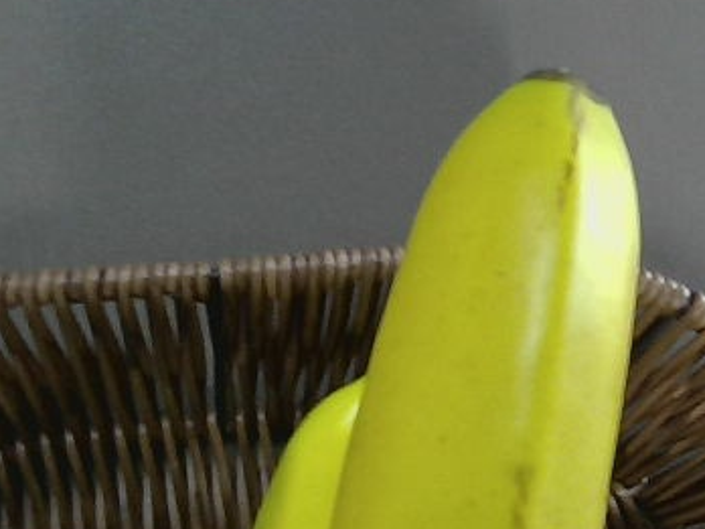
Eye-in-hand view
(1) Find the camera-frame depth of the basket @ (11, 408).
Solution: 21.1 centimeters.
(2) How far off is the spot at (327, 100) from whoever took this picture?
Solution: 24.9 centimeters.
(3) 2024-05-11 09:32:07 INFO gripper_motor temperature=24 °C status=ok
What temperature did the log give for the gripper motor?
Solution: The log gave a gripper motor temperature of 24 °C.
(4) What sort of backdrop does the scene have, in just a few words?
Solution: A plain grey surface
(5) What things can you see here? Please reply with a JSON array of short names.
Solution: ["banana", "partly hidden yellow fruit", "brown woven basket"]
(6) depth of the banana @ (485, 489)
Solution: 12.6 centimeters.
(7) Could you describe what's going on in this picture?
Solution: A bright yellow banana stands out in the foreground, with part of another yellow, banana-like shape peeking out behind it. Behind them is a brown woven basket, set against a plain grey background.
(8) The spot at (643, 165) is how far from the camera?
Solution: 26.1 centimeters.
